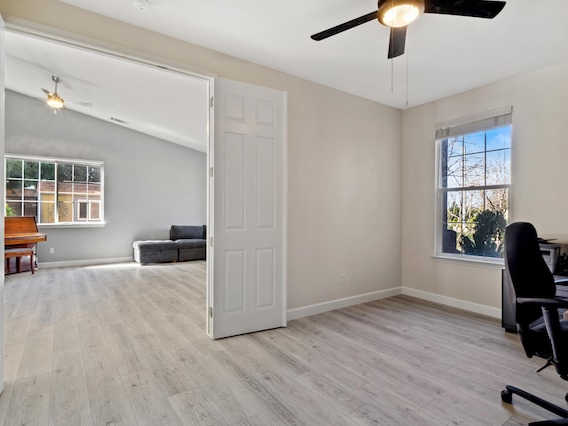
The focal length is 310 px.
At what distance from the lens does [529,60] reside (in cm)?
314

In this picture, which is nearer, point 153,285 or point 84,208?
point 153,285

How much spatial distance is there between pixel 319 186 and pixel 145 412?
9.16ft

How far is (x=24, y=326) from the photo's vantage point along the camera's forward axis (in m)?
3.22

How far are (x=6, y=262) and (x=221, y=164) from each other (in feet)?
18.5

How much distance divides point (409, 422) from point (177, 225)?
7.37 meters

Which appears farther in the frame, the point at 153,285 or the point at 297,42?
the point at 153,285

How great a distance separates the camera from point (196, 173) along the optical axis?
866 cm

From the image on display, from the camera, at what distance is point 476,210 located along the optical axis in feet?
13.0

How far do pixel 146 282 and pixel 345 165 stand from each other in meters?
3.88

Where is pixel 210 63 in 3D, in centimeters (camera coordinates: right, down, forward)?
(-72, -146, 303)

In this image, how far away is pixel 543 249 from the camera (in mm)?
3051

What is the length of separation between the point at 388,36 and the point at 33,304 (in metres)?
5.13

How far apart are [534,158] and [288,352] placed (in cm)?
326

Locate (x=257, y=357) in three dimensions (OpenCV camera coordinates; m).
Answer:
(-0.23, 1.22, 2.62)

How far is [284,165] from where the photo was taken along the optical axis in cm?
337

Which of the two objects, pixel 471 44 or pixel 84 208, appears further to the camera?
pixel 84 208

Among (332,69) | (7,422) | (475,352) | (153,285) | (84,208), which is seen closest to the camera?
(7,422)

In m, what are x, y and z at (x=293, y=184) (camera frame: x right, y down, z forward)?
(0.11, -0.33, 3.60)

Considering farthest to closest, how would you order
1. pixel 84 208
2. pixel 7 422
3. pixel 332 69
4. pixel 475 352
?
pixel 84 208, pixel 332 69, pixel 475 352, pixel 7 422

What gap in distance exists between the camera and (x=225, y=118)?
3030mm

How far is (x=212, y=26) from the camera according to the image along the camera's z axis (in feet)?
8.68

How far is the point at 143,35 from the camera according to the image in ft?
8.77
